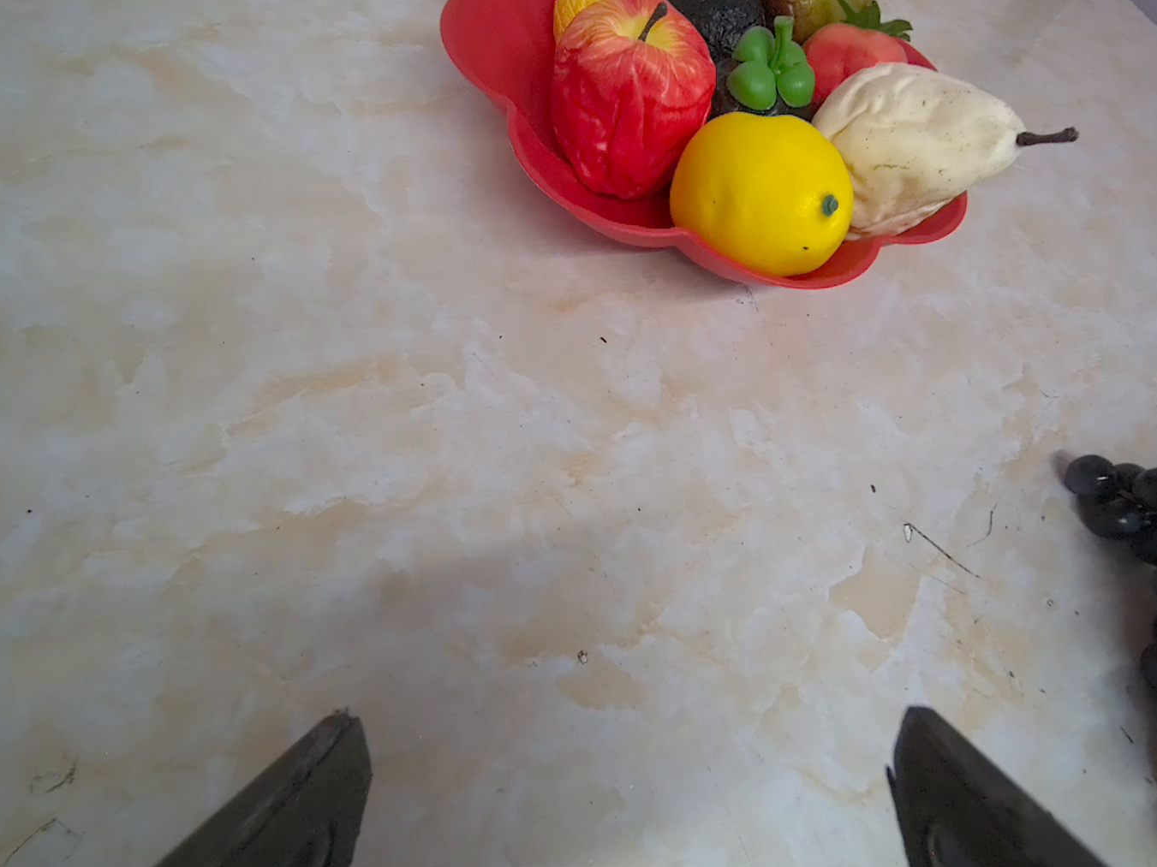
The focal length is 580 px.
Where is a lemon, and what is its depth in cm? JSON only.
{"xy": [763, 192], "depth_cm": 21.3}
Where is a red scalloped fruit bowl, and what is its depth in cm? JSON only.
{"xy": [496, 19], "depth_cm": 26.2}
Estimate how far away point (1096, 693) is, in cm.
22.5
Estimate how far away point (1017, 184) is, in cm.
37.1
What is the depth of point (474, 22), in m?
0.25
